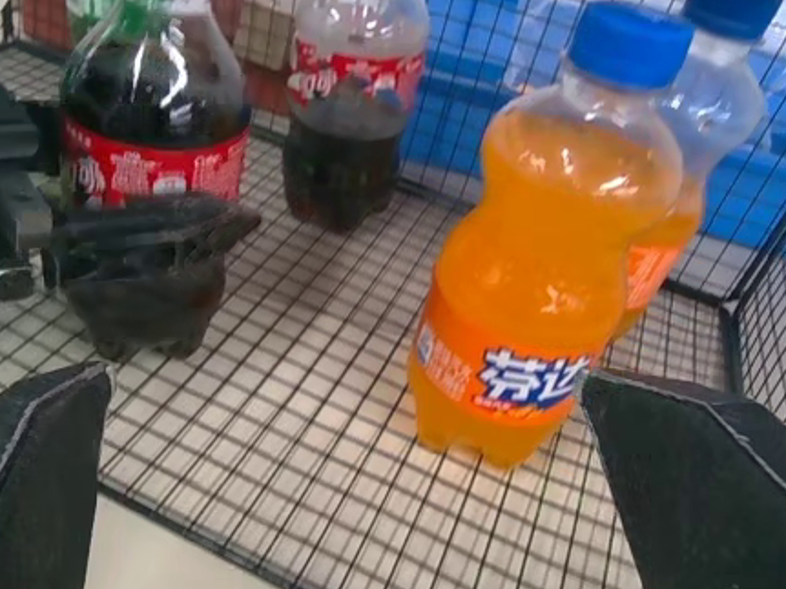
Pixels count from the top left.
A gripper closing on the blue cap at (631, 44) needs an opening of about 0.8 in.
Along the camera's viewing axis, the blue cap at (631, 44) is 7.7 in out.
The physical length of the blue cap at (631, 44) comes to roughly 1.2 in.
